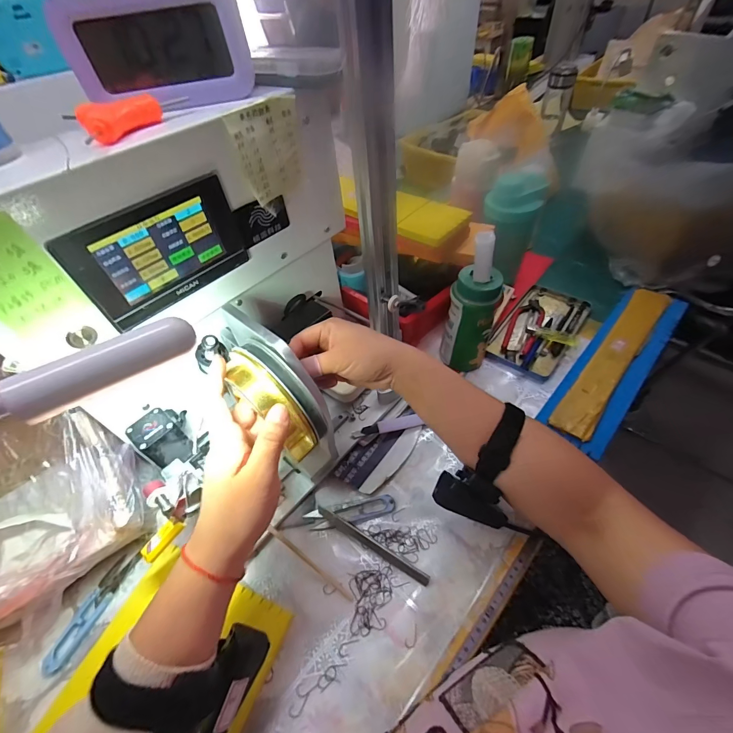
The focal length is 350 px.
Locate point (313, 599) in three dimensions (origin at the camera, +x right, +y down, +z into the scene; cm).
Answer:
(-5.3, 23.3, 35.5)

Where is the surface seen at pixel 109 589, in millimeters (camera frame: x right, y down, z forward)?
(-272, 236, 376)

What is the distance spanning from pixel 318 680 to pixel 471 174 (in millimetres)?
675

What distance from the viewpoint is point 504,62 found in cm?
117.5

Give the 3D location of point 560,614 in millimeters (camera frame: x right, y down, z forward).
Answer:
(227, 291, 416)

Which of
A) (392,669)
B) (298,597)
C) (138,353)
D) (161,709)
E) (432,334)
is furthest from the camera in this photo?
(432,334)

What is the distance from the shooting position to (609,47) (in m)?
1.099

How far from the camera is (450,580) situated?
0.361 m

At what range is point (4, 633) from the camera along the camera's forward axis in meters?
0.334

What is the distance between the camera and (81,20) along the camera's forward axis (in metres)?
0.260

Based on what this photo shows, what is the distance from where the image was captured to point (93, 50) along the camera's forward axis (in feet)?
0.905

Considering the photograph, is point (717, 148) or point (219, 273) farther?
point (717, 148)

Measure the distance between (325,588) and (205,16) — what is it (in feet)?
1.664

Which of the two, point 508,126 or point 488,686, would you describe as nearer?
point 488,686

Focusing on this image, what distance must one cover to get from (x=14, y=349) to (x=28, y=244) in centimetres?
7.8

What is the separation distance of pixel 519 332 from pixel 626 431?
2.683 feet

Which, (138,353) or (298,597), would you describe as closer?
(138,353)

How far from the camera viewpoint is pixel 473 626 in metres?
0.334

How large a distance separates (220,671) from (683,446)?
118.8 cm

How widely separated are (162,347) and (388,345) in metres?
0.207

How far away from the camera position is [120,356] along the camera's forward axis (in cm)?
17.5

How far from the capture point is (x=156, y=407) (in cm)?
40.1

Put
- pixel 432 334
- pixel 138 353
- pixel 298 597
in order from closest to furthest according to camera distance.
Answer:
pixel 138 353
pixel 298 597
pixel 432 334
